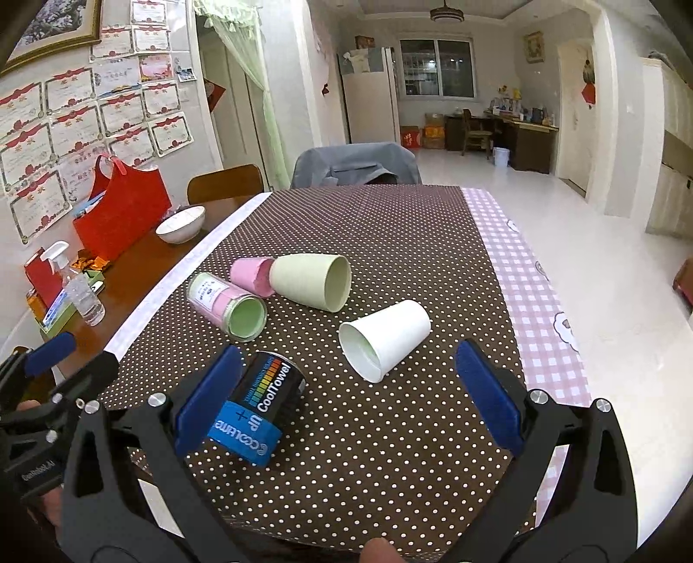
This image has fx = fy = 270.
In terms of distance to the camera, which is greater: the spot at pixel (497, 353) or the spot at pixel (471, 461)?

the spot at pixel (497, 353)

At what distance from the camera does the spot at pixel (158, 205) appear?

86.9 cm

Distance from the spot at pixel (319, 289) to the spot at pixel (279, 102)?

234.2 cm

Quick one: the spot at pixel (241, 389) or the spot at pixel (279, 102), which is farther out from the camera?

the spot at pixel (279, 102)

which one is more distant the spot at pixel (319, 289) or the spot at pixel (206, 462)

the spot at pixel (319, 289)

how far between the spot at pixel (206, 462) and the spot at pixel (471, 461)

26.9 cm

